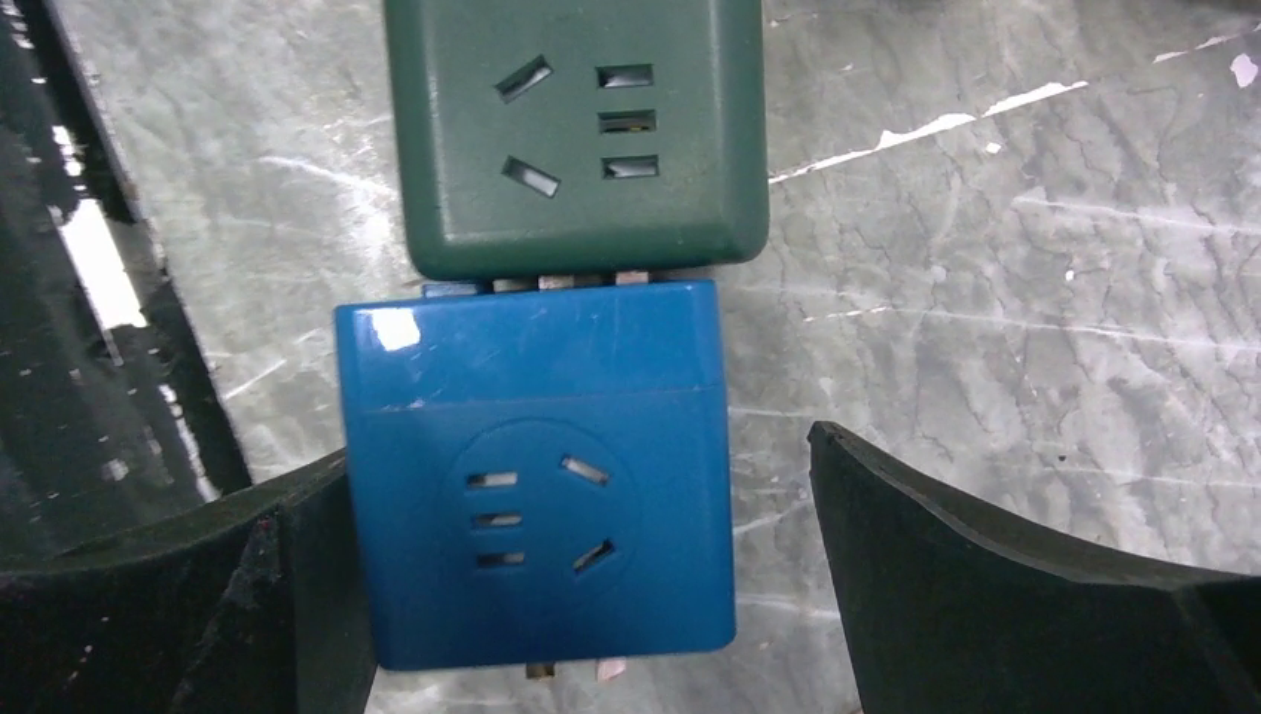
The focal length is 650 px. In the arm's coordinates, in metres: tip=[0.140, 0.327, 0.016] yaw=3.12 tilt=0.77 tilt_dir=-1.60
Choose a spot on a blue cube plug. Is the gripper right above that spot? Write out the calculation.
Blue cube plug: at (536, 400)
Where the gripper would land: (617, 435)
Error right in the picture ≈ -0.010 m
Error up in the picture ≈ 0.018 m
Picture right, in the arm's axes = (cos(yaw), sin(yaw)) = (cos(3.12), sin(3.12)) = (-1.000, 0.022)
Picture up, in the arm's axes = (-sin(yaw), cos(yaw)) = (-0.022, -1.000)
Move = error right × picture right + error up × picture up = -0.010 × (-1.000, 0.022) + 0.018 × (-0.022, -1.000) = (0.010, -0.018) m
Goal = tip + move = (0.140, 0.327) + (0.010, -0.018) = (0.150, 0.309) m
Distance to move = √(0.010² + (-0.018)²) = 0.021 m
Lined up (within 0.02 m)? 0.021 ≥ 0.02, so no
